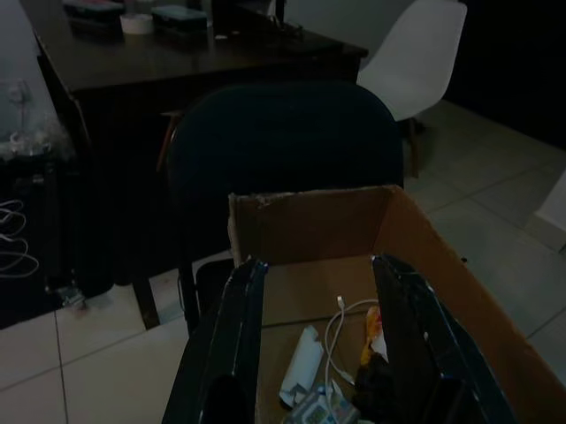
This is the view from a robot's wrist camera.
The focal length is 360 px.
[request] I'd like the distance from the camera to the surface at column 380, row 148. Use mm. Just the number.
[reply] 646
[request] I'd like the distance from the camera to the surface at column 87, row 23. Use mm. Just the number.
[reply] 927
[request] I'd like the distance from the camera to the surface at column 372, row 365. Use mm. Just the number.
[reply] 509
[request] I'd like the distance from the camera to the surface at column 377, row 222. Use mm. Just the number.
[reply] 686
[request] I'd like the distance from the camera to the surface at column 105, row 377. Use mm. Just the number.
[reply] 870
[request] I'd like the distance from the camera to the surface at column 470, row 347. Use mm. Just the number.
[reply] 71
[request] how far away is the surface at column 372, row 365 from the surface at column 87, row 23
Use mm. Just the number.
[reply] 1045
